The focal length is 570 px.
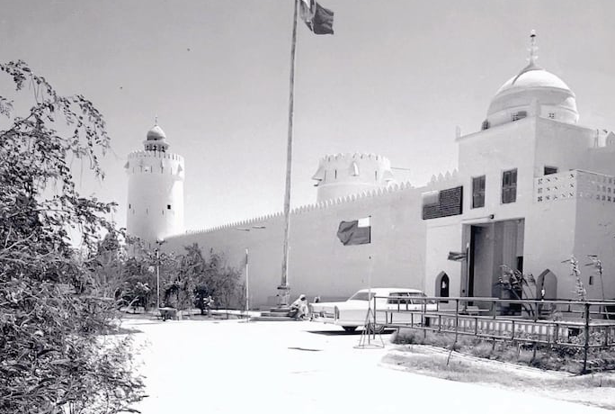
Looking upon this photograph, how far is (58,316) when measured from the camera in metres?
3.02

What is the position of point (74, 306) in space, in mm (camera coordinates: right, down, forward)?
(-1261, 537, 3100)

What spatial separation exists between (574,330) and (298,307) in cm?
1301

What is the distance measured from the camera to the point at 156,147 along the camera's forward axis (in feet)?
133

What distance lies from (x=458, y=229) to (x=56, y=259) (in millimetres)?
16027

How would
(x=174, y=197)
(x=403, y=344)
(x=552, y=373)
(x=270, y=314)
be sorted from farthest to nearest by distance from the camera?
(x=174, y=197)
(x=270, y=314)
(x=403, y=344)
(x=552, y=373)

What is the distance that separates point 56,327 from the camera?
10.3 feet

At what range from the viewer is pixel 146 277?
72.8 feet

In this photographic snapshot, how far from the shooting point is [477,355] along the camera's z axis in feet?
32.1

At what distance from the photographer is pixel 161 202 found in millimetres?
40608

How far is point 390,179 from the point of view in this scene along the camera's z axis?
34177 millimetres

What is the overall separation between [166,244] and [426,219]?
26553 mm

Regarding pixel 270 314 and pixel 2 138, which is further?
pixel 270 314

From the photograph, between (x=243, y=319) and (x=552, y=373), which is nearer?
(x=552, y=373)

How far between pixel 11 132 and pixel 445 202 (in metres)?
16.7

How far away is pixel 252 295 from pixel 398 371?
2551 cm

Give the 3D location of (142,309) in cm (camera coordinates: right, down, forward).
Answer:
(-808, 500, 2803)

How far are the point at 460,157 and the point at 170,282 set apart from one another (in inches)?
508

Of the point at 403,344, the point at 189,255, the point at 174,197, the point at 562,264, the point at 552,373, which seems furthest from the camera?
the point at 174,197

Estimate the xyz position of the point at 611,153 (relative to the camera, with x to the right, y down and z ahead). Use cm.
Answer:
(843, -148, 1564)

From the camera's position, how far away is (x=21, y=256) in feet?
9.69

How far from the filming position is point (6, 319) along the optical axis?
269 centimetres

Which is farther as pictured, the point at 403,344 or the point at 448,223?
the point at 448,223
